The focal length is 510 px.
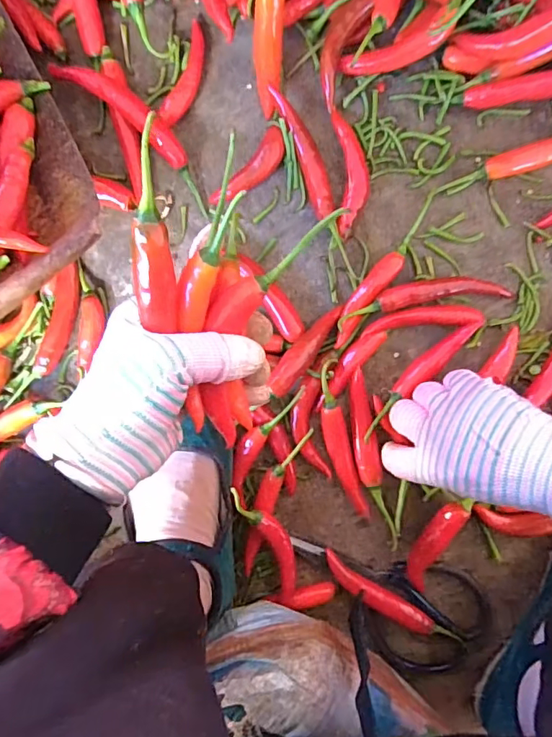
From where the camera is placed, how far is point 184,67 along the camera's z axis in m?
0.40

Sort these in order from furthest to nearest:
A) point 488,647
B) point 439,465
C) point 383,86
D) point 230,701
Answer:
point 488,647, point 383,86, point 439,465, point 230,701

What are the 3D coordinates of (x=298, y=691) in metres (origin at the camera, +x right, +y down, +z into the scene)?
(0.014, 0.201, 0.319)

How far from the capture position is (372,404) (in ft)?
1.36

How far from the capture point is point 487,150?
1.337ft

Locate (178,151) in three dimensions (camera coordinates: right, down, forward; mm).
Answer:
(-74, -166, 390)

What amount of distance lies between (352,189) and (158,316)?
8.41 inches

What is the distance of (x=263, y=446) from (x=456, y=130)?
297mm

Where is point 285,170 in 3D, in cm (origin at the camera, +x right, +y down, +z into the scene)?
(0.7, -15.7, 40.5)

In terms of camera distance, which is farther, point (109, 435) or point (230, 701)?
point (230, 701)

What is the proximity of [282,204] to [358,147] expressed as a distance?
7.2cm

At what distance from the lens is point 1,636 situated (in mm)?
199

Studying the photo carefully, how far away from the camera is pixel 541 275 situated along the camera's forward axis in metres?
0.41

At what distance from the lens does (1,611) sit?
0.651 feet

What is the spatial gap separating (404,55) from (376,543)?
38.7cm

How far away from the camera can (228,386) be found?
0.961 feet

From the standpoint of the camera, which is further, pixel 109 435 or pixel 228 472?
pixel 228 472

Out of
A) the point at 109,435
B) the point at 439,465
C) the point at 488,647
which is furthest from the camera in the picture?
the point at 488,647

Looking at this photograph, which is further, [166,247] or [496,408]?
[496,408]

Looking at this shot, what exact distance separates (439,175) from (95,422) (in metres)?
0.33

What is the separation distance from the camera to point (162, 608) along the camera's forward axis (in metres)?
0.25

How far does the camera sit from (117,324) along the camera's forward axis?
269 millimetres

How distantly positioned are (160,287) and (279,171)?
7.91 inches
